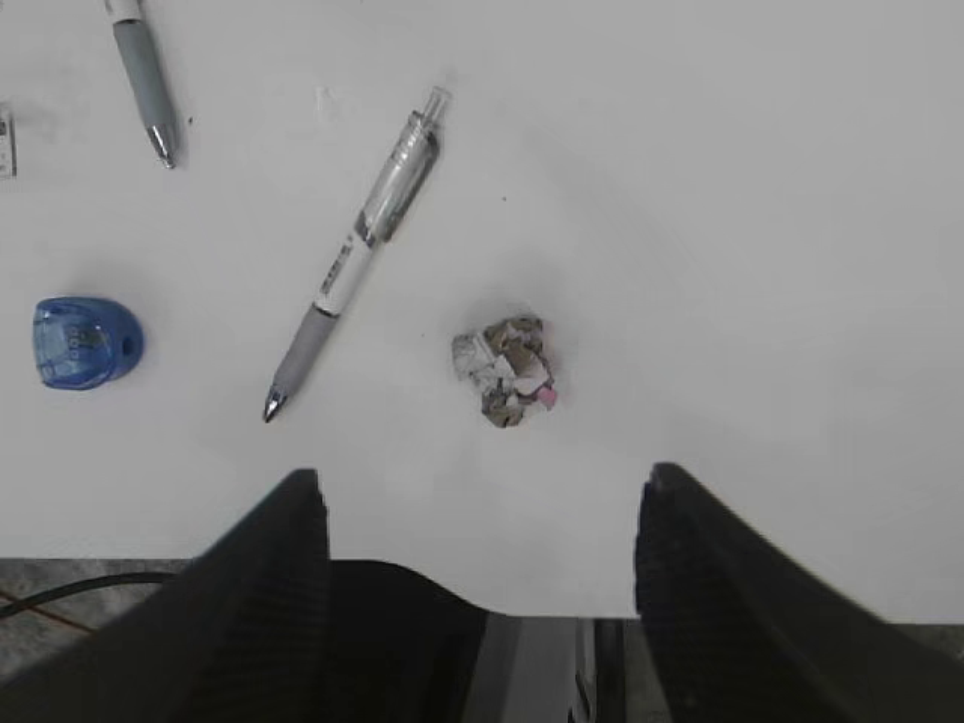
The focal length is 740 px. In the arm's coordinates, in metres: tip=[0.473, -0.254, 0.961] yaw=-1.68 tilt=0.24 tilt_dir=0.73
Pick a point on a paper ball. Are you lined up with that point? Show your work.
Paper ball: at (508, 369)
Going straight down, the gripper lands at: (550, 283)
Offset right in the picture ≈ -0.012 m
Offset up in the picture ≈ -0.026 m
Picture right, in the arm's axes = (cos(yaw), sin(yaw)) = (cos(-1.68), sin(-1.68)) = (-0.109, -0.994)
Picture up, in the arm's axes = (-sin(yaw), cos(yaw)) = (0.994, -0.109)
Move = offset right × picture right + offset up × picture up = -0.012 × (-0.109, -0.994) + (-0.026) × (0.994, -0.109) = (-0.025, 0.015) m
Goal = tip + move = (0.473, -0.254) + (-0.025, 0.015) = (0.448, -0.239) m
Distance to move = √((-0.025)² + 0.015²) = 0.029 m
Lined up (within 0.02 m)? 0.029 ≥ 0.02, so no
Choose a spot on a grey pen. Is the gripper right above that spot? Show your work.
Grey pen: at (354, 256)
Going straight down, the gripper lands at: (550, 283)
Offset right in the picture ≈ -0.076 m
Offset up in the picture ≈ 0.010 m
Picture right, in the arm's axes = (cos(yaw), sin(yaw)) = (cos(-1.68), sin(-1.68)) = (-0.109, -0.994)
Picture up, in the arm's axes = (-sin(yaw), cos(yaw)) = (0.994, -0.109)
Move = offset right × picture right + offset up × picture up = -0.076 × (-0.109, -0.994) + 0.010 × (0.994, -0.109) = (0.018, 0.074) m
Goal = tip + move = (0.473, -0.254) + (0.018, 0.074) = (0.491, -0.180) m
Distance to move = √(0.018² + 0.074²) = 0.076 m
Lined up (within 0.02 m)? 0.076 ≥ 0.02, so no
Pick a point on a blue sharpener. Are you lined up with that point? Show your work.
Blue sharpener: at (85, 341)
Going straight down, the gripper lands at: (550, 283)
Offset right in the picture ≈ -0.186 m
Offset up in the picture ≈ -0.026 m
Picture right, in the arm's axes = (cos(yaw), sin(yaw)) = (cos(-1.68), sin(-1.68)) = (-0.109, -0.994)
Picture up, in the arm's axes = (-sin(yaw), cos(yaw)) = (0.994, -0.109)
Move = offset right × picture right + offset up × picture up = -0.186 × (-0.109, -0.994) + (-0.026) × (0.994, -0.109) = (-0.006, 0.188) m
Goal = tip + move = (0.473, -0.254) + (-0.006, 0.188) = (0.467, -0.066) m
Distance to move = √((-0.006)² + 0.188²) = 0.188 m
Lined up (within 0.02 m)? 0.188 ≥ 0.02, so no
